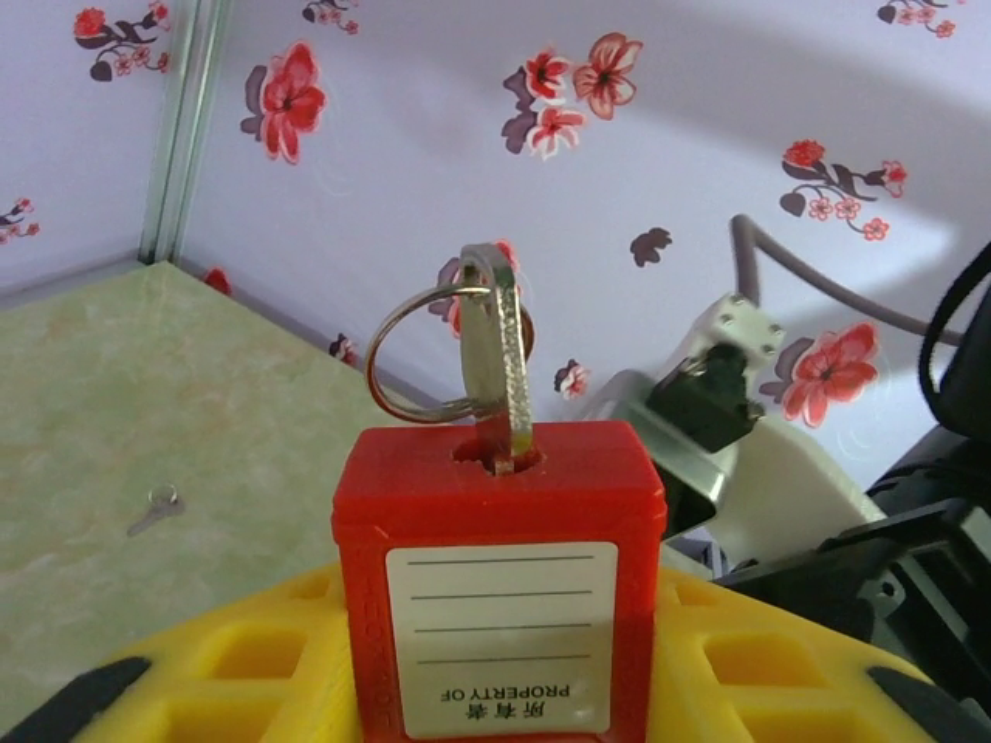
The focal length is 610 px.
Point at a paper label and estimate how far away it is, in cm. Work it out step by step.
Pixel: (504, 627)
Opposite edges: (396, 644), (611, 637)
Apparent size = √((611 − 396)² + (644 − 637)²) = 215 px
Physical size ≈ 2.6 cm
Depth = focal length × physical size ÷ apparent size = 610 × 2.6 ÷ 215 = 7.4 cm
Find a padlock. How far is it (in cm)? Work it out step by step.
Pixel: (497, 537)
Opposite edges: (336, 493), (663, 493)
Apparent size = 663 − 336 = 327 px
Physical size ≈ 3.6 cm
Depth = focal length × physical size ÷ apparent size = 610 × 3.6 ÷ 327 = 6.7 cm
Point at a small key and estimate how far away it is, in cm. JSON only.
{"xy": [166, 503], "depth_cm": 43.9}
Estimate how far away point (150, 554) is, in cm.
40.3
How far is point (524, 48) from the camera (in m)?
0.554
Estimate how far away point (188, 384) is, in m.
0.546
